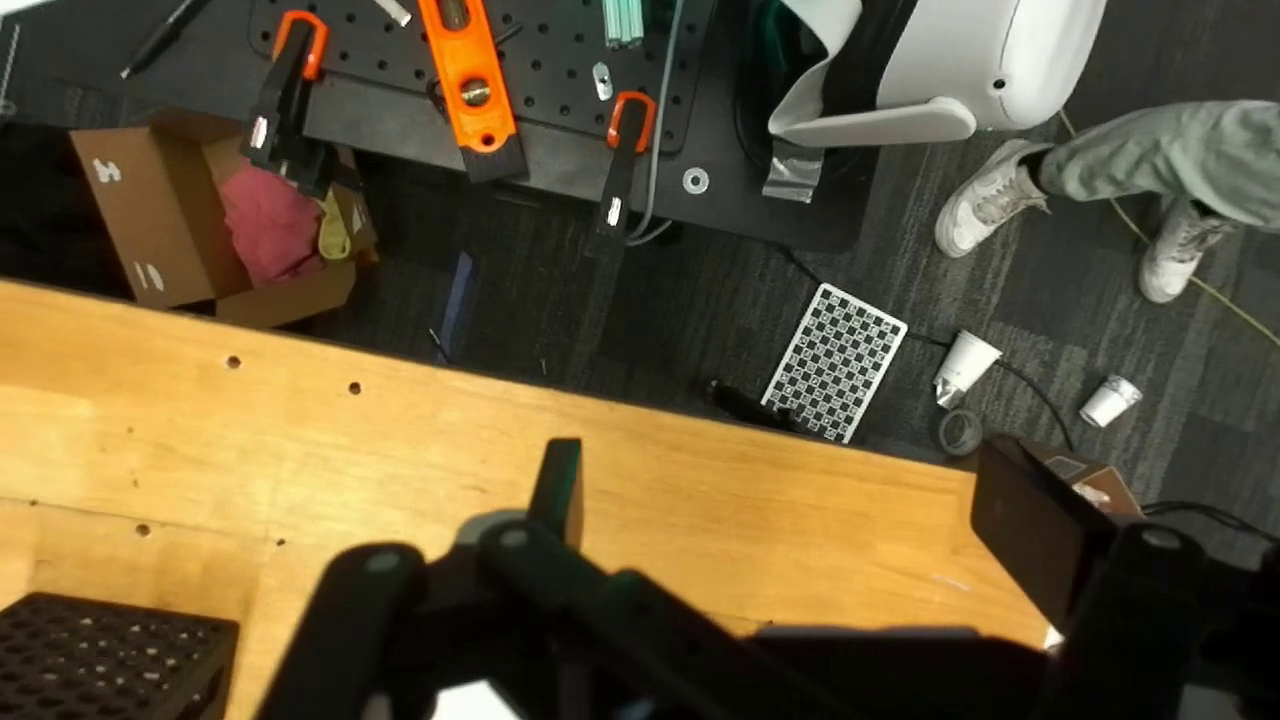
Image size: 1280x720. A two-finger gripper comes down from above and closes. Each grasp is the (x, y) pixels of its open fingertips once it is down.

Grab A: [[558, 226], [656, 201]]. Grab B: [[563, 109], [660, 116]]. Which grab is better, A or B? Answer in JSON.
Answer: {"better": "A", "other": "off_balance"}

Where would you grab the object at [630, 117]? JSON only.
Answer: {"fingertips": [[597, 156], [667, 158]]}

